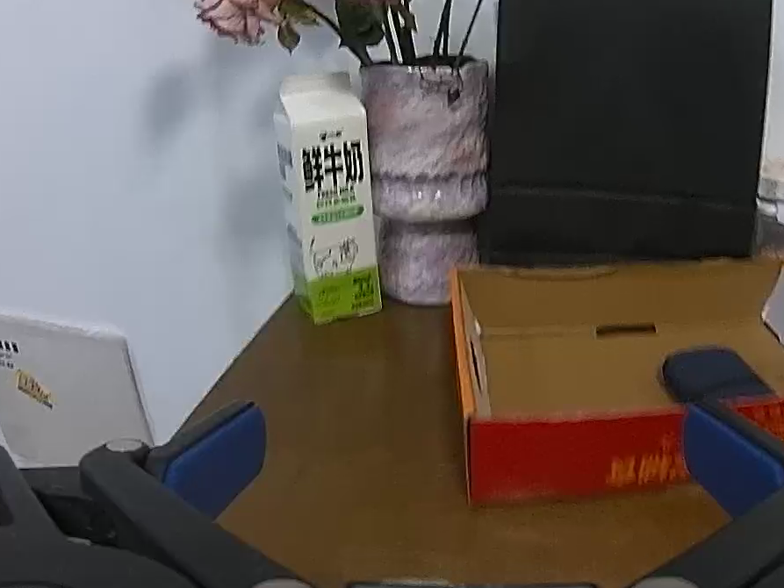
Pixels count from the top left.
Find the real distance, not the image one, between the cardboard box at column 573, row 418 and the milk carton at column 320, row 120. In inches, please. 13.6 inches
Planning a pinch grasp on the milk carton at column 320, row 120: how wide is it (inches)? 3.1 inches
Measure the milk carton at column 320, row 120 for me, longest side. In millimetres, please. 232 millimetres
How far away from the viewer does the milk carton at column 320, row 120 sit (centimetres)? 56.0 centimetres
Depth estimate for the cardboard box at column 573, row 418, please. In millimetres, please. 362 millimetres
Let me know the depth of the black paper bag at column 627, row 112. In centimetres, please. 57.0 centimetres
